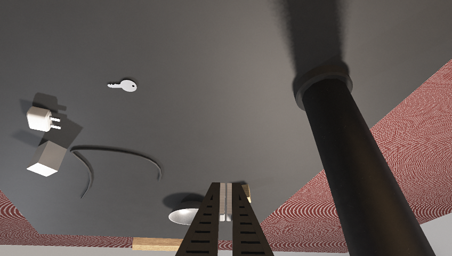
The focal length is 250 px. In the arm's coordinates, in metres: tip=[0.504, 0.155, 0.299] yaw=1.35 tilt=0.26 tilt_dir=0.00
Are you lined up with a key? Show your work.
Key: at (125, 85)
Going straight down, the gripper lands: above the picture
Gap right in the picture: about -0.146 m
Gap up in the picture: about -0.151 m
Picture right, in the arm's axes = (cos(yaw), sin(yaw)) = (cos(1.35), sin(1.35)) = (0.219, 0.976)
Picture up, in the arm's axes = (-sin(yaw), cos(yaw)) = (-0.976, 0.219)
Move = gap right * picture right + gap up * picture up = -0.146 * (0.219, 0.976) + (-0.151) * (-0.976, 0.219) = (0.115, -0.176) m
New position = tip + move = (0.504, 0.155) + (0.115, -0.176) = (0.619, -0.021) m
Length of the move = sqrt(0.115^2 + (-0.176)^2) = 0.210 m
Lined up (within 0.02 m)? 0.210 >= 0.02, so no
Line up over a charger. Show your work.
Charger: at (41, 119)
Going straight down, the gripper lands: above the picture
Gap right in the picture: about -0.295 m
Gap up in the picture: about -0.202 m
Picture right, in the arm's axes = (cos(yaw), sin(yaw)) = (cos(1.35), sin(1.35)) = (0.219, 0.976)
Picture up, in the arm's axes = (-sin(yaw), cos(yaw)) = (-0.976, 0.219)
Move = gap right * picture right + gap up * picture up = -0.295 * (0.219, 0.976) + (-0.202) * (-0.976, 0.219) = (0.133, -0.332) m
New position = tip + move = (0.504, 0.155) + (0.133, -0.332) = (0.637, -0.177) m
Length of the move = sqrt(0.133^2 + (-0.332)^2) = 0.358 m
Lined up before the move (within 0.02 m)? 0.358 >= 0.02, so no
